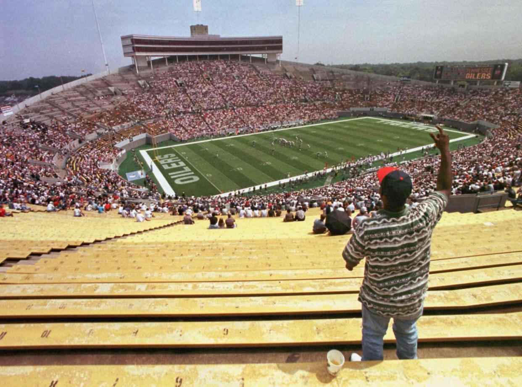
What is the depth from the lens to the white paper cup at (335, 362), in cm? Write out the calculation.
Edges: (334, 349), (334, 375)
True size across the view ≈ 18.6 cm
Size in the image = 375 - 349 = 26 px
Focal length ≈ 290 px
Distance from the camera = focal length * true size / size in the image = 290 * 18.6 / 26 = 207.5 cm
